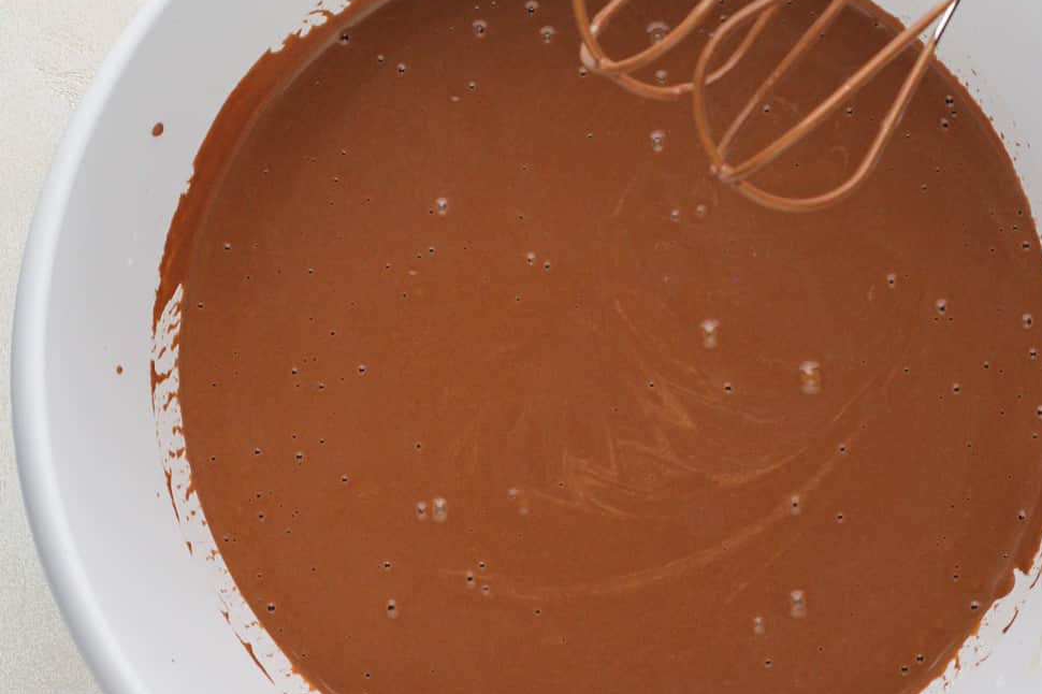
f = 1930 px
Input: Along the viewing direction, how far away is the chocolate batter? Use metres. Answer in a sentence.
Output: It's roughly 0.459 m from the lens.
